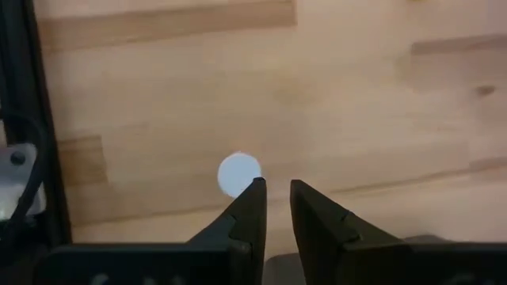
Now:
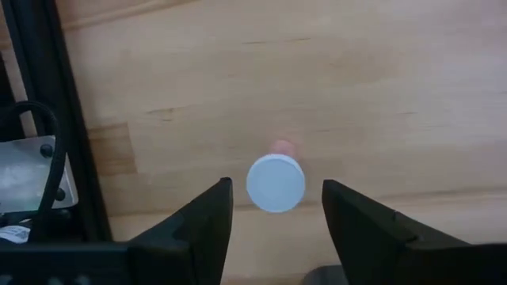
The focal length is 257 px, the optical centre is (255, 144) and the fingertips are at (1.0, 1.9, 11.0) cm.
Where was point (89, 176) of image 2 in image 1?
[56, 185]
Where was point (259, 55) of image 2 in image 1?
[219, 82]
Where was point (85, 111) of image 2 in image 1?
[58, 123]
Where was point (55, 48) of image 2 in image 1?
[33, 67]
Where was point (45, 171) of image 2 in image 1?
[18, 178]
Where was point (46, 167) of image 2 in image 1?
[20, 174]
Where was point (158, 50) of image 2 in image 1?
[134, 75]
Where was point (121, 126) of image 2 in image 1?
[94, 138]
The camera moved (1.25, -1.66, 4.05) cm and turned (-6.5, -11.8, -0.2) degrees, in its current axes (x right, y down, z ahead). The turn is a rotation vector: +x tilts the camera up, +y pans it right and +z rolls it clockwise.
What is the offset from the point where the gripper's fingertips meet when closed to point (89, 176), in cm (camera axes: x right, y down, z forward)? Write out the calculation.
Same point in image 1: (56, 185)
Lens distortion: small
With the camera's turn undone = (56, 185) rotated by (6.5, 11.8, 0.2) degrees = (131, 152)
Disparity in x = 131 − 89 = 42 px
Pixels from centre = 131 − 255 = -124 px
Depth = (focal length × move right − pixels from centre × move ahead) / disparity = (257 × 1.25 − (-124) × 4.05) / 42 = (321.25 − (-502.2)) / 42 = 823.45 / 42 = 19.6 cm
Right of the camera ≈ -12.8 cm
Down from the camera ≈ 2.5 cm
From the fingertips = (right, down, depth) − fingertips = (-12.8, 2.5, 19.6) − (1.0, 1.9, 11.0) = (-13.8, 0.6, 8.6) cm
Would the fingertips close on that exact spot? no
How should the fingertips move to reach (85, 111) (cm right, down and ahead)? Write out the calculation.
Same point in image 1: (58, 123)
Lens distortion: small
With the camera's turn undone = (58, 123) rotated by (6.5, 11.8, 0.2) degrees = (129, 97)
Disparity in x = 129 − 85 = 44 px
Pixels from centre = 129 − 255 = -126 px
Depth = (focal length × move right − pixels from centre × move ahead) / disparity = (257 × 1.25 − (-126) × 4.05) / 44 = (321.25 − (-510.3)) / 44 = 831.55 / 44 = 18.9 cm
Right of the camera = (x − centre x) × depth / focal length = (85 − 255) × 18.9 / 257 = -12.5 cm
Down from the camera = (y − centre y) × depth / focal length = (111 − 144) × 18.9 / 257 = -2.4 cm
From the fingertips = (right, down, depth) − fingertips = (-12.5, -2.4, 18.9) − (1.0, 1.9, 11.0) = (-13.5, -4.3, 7.9) cm
Would the fingertips close on that exact spot? no
